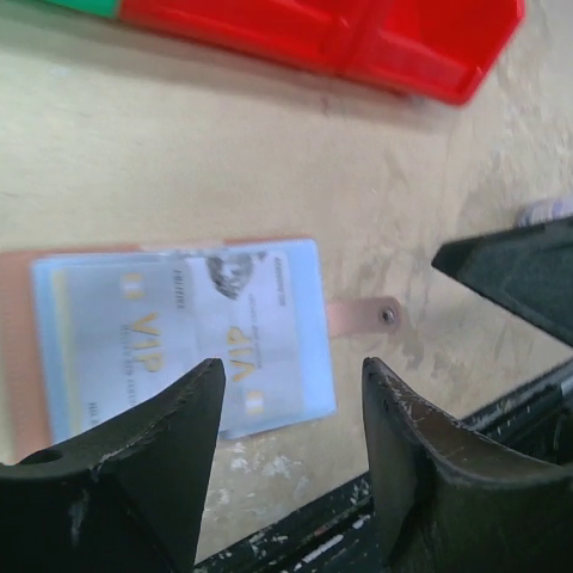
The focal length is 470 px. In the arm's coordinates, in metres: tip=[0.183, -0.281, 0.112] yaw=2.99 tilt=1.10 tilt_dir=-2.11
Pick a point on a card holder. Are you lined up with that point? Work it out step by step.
Card holder: pixel (174, 334)
Going straight down, the gripper lands at: (180, 363)
Offset right in the picture: about -0.007 m
Offset up in the picture: about 0.013 m
Picture right, in the arm's axes = (cos(yaw), sin(yaw)) = (cos(2.99), sin(2.99)) = (-0.989, 0.151)
Picture up, in the arm's axes = (-sin(yaw), cos(yaw)) = (-0.151, -0.989)
Move = offset right * picture right + offset up * picture up = -0.007 * (-0.989, 0.151) + 0.013 * (-0.151, -0.989) = (0.005, -0.014) m
Target = tip + move = (0.183, -0.281) + (0.005, -0.014) = (0.188, -0.295) m
Distance to move = sqrt(0.005^2 + (-0.014)^2) = 0.015 m
Lined up (within 0.02 m)? 0.015 < 0.02, so yes
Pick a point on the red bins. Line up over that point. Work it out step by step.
Red bins: pixel (325, 30)
Going straight down, the gripper lands at: (180, 363)
Offset right in the picture: about 0.052 m
Offset up in the picture: about 0.172 m
Picture right, in the arm's axes = (cos(yaw), sin(yaw)) = (cos(2.99), sin(2.99)) = (-0.989, 0.151)
Picture up, in the arm's axes = (-sin(yaw), cos(yaw)) = (-0.151, -0.989)
Move = offset right * picture right + offset up * picture up = 0.052 * (-0.989, 0.151) + 0.172 * (-0.151, -0.989) = (-0.077, -0.162) m
Target = tip + move = (0.183, -0.281) + (-0.077, -0.162) = (0.106, -0.443) m
Distance to move = sqrt((-0.077)^2 + (-0.162)^2) = 0.179 m
Lined up already (within 0.02 m)? 0.179 >= 0.02, so no
